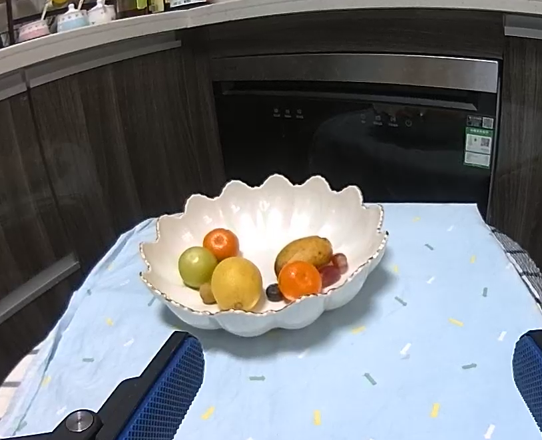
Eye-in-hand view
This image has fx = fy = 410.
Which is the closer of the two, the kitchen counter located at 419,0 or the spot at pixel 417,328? spot at pixel 417,328
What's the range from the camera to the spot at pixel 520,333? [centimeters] 33.3
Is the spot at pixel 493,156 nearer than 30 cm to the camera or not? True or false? False.
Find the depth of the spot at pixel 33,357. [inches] 16.0
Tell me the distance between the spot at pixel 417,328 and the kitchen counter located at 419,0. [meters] 0.449
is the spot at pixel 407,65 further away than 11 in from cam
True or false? True.
